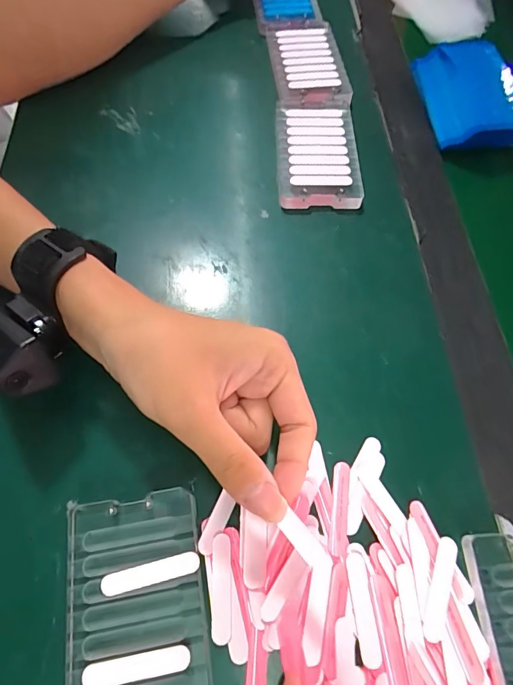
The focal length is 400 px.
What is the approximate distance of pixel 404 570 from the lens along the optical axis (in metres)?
0.22

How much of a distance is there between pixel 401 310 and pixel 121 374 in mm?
208

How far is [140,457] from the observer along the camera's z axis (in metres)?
0.25

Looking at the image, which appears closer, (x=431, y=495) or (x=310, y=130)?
(x=431, y=495)

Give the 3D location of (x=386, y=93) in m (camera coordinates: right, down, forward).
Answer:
(0.129, -0.248, 0.401)

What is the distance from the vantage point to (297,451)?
19.9 cm

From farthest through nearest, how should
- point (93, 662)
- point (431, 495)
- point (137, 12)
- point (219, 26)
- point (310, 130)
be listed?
point (219, 26)
point (137, 12)
point (310, 130)
point (431, 495)
point (93, 662)

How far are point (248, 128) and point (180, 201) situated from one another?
9.9 cm

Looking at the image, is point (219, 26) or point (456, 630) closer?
point (456, 630)

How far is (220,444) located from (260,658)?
119 mm

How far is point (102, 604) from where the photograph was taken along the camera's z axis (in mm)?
206

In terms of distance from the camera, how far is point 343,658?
20.4 cm

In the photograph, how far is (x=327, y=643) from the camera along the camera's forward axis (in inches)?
8.10

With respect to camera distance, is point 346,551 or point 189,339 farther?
point 346,551

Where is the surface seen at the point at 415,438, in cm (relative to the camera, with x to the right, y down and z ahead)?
(10.1, 6.1, 25.6)

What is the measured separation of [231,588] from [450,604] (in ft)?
0.38

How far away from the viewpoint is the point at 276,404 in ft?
0.68

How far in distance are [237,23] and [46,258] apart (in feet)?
1.30

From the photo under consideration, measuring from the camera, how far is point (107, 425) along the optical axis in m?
0.25

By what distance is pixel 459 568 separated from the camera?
0.734 ft

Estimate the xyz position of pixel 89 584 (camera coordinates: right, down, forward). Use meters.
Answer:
(-0.087, 0.126, 0.209)

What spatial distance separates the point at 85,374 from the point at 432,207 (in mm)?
303

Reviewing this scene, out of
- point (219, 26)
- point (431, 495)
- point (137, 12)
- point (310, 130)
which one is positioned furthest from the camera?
point (219, 26)
